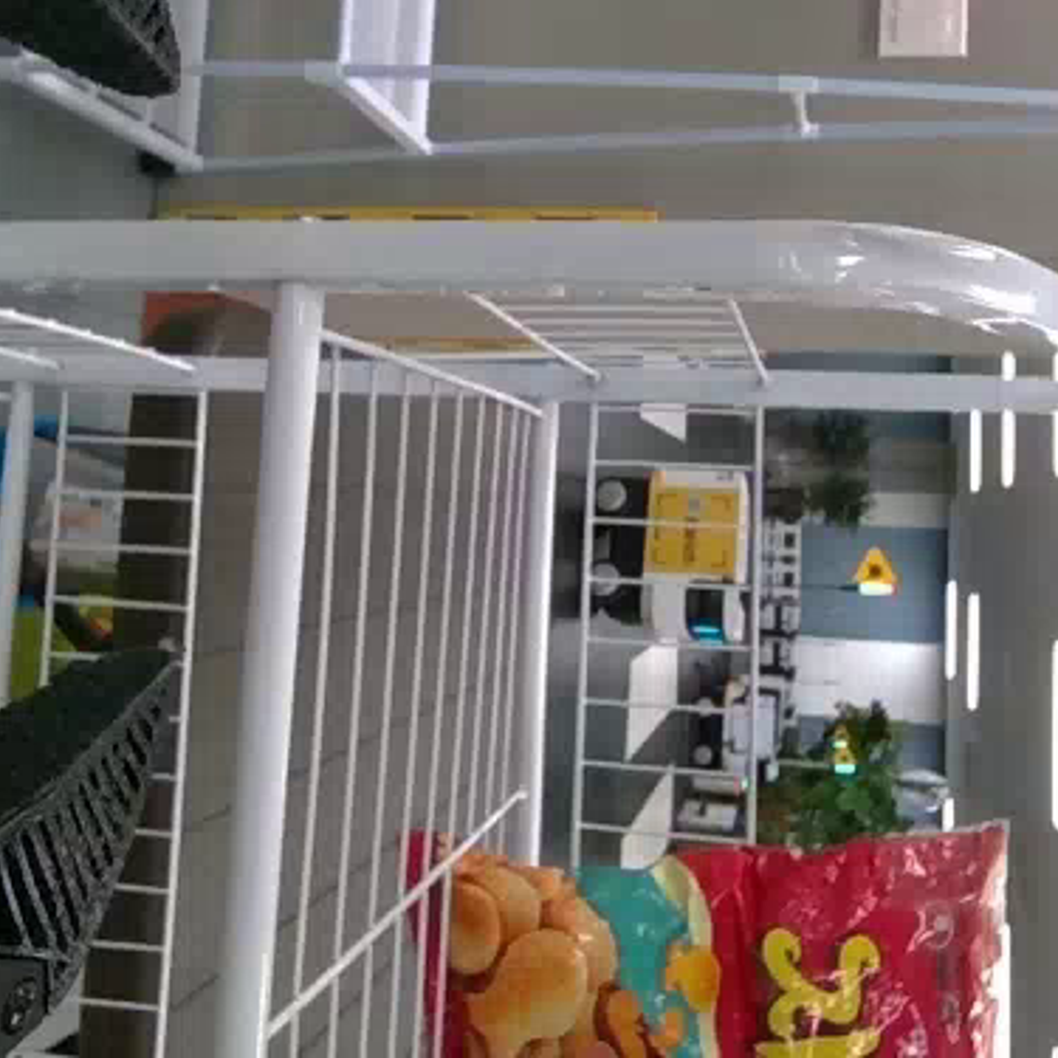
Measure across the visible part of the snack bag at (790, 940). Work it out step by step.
Actual span ≈ 21.3 cm
Edge pixels: (427, 940), (997, 940)
Span in the image = 997 − 427 = 570 px
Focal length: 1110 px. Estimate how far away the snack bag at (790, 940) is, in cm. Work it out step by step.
Distance from the camera = focal length × actual span ÷ span in the image = 1110 × 21.3 ÷ 570 = 41.5 cm
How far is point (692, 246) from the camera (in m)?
0.25
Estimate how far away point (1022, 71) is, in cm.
150.4
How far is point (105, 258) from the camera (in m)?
0.26
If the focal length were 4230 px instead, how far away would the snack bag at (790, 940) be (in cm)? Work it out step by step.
Distance from the camera = focal length × actual span ÷ span in the image = 4230 × 21.3 ÷ 570 = 158.1 cm
